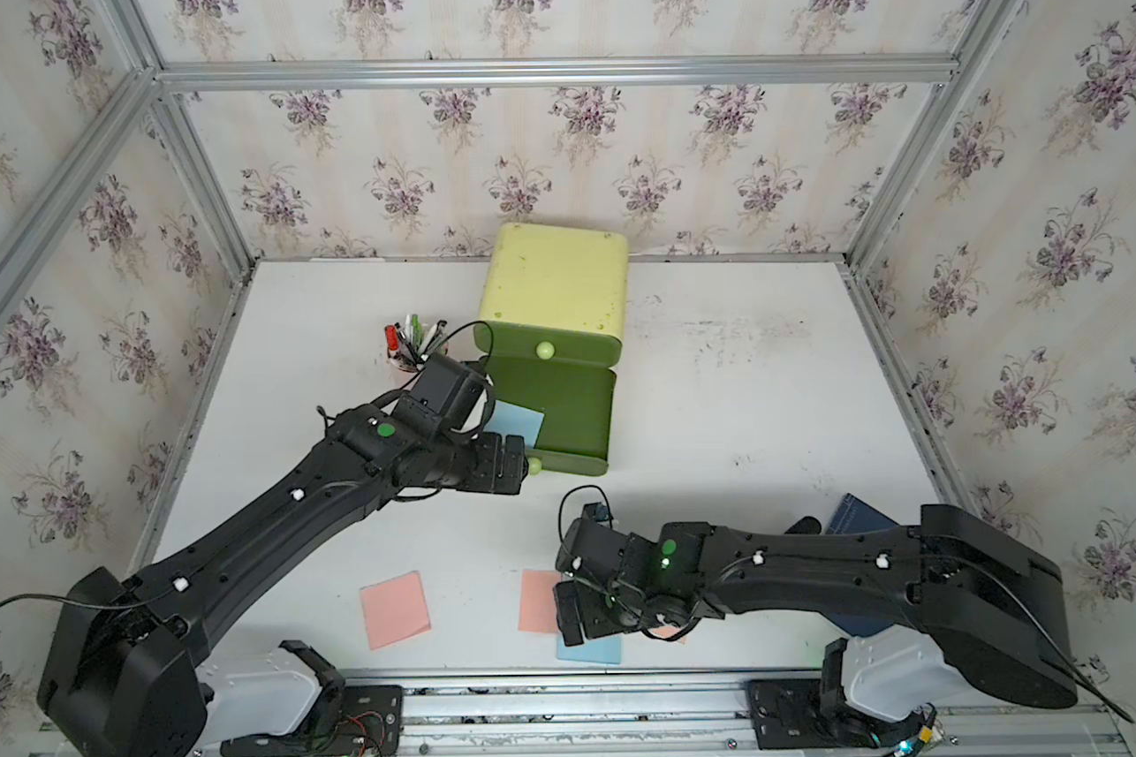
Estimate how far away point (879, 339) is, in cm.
115.4
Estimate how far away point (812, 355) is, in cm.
110.3
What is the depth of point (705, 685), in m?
0.79
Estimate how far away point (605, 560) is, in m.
0.63
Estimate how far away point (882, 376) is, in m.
1.08
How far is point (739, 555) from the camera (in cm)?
55.0
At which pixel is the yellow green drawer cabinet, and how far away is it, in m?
(552, 296), 0.890 m
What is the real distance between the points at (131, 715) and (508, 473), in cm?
39.5
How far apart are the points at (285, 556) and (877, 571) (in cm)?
47.9
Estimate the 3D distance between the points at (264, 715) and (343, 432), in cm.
26.4
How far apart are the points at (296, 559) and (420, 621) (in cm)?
38.6
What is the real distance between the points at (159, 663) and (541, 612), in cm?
52.9
